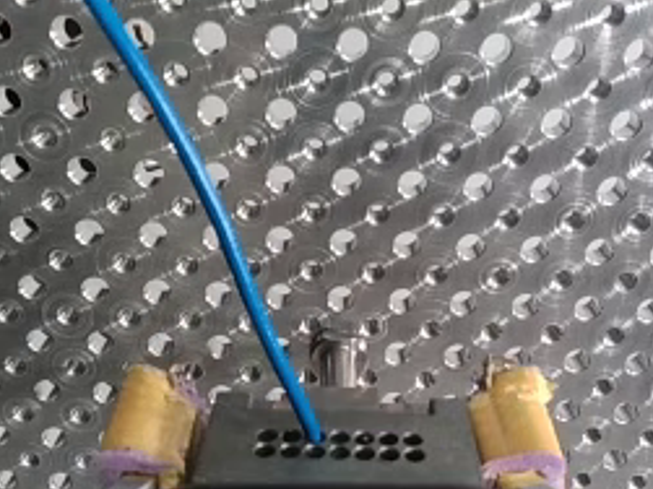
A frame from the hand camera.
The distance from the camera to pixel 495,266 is 250 mm.
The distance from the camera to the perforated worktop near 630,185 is 239 mm.
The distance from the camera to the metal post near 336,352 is 252 mm.
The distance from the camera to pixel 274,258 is 250 mm.
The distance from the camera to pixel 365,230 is 246 mm.
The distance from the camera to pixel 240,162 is 237 mm.
